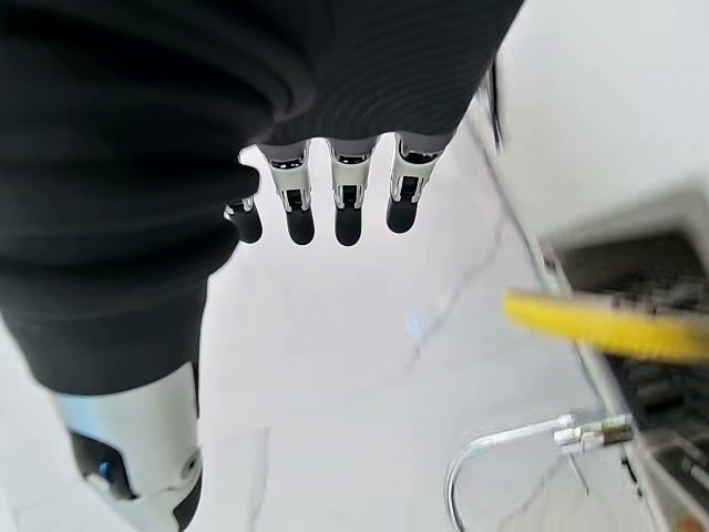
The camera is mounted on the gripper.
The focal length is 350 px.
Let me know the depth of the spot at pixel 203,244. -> about 6.2 centimetres
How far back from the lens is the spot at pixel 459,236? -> about 61.1 centimetres
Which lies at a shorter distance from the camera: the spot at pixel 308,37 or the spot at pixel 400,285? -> the spot at pixel 308,37
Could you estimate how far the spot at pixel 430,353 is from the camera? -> about 59.1 centimetres
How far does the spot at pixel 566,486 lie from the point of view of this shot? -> about 52.6 centimetres
